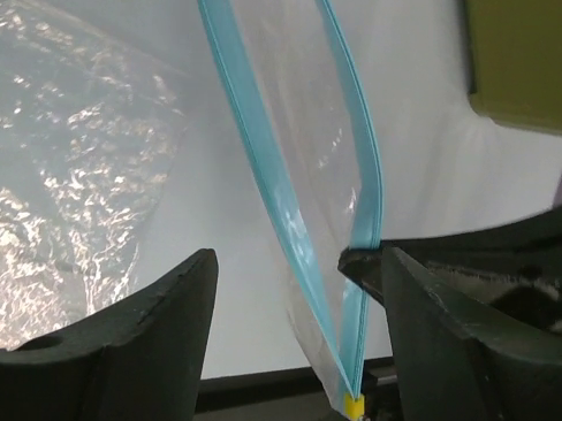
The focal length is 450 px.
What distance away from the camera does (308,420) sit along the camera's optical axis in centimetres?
51.6

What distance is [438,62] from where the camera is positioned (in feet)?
1.602

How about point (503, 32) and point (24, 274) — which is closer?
point (24, 274)

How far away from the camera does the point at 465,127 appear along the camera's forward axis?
544mm

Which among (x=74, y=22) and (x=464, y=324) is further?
(x=74, y=22)

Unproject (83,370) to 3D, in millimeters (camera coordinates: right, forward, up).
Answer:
(-27, 62, -22)

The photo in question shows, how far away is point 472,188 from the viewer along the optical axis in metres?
0.583

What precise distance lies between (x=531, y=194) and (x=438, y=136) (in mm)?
263

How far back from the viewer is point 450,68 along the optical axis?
503 millimetres

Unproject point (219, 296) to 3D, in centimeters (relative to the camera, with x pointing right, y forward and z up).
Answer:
(-5.5, 41.0, -7.7)

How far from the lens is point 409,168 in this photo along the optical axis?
0.505 meters

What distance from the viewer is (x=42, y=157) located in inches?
11.98

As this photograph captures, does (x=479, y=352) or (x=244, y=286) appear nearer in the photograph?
(x=479, y=352)

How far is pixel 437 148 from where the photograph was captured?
1.719ft

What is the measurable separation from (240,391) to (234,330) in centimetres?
7.0

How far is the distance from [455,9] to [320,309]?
0.423m

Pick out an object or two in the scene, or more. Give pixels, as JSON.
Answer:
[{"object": "clear zip-top bag", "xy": [289, 74]}]

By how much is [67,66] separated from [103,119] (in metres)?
0.040
